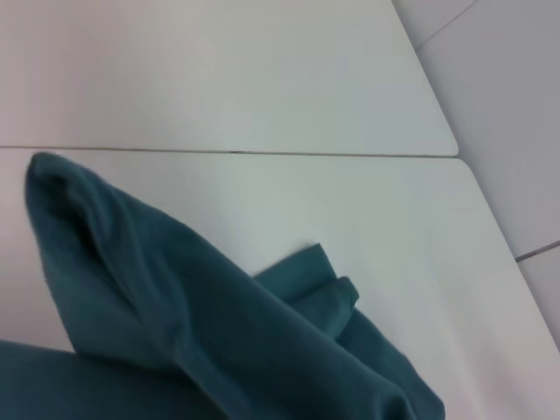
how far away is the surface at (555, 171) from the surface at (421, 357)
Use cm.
approx 36.9 cm
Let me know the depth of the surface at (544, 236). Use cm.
The surface at (544, 236) sits about 77.0 cm away.
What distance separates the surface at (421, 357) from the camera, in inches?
About 22.3 in.
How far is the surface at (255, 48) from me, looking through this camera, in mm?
Estimated at 621 mm.
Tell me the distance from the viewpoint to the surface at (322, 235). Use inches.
About 21.8 in from the camera.
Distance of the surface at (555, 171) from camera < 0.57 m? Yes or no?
No
